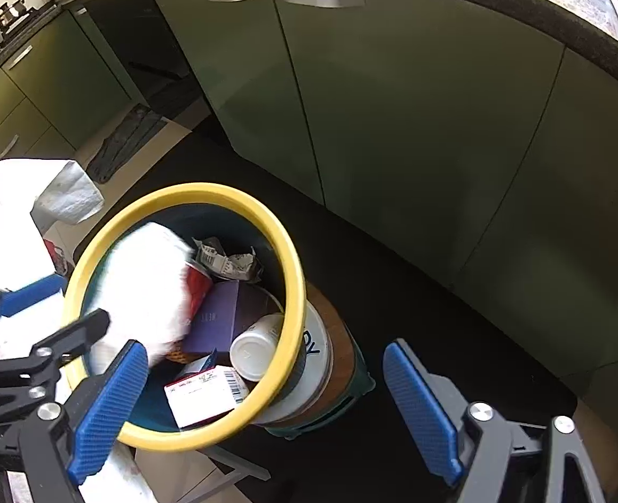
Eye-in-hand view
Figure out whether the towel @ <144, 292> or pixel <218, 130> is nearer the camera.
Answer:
towel @ <144, 292>
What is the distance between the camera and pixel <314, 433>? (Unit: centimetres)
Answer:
70.9
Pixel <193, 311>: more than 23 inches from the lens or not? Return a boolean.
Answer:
False
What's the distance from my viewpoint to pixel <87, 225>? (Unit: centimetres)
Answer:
117.8
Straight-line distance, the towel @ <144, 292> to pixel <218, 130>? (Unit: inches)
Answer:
35.1
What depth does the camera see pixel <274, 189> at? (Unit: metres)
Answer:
1.047
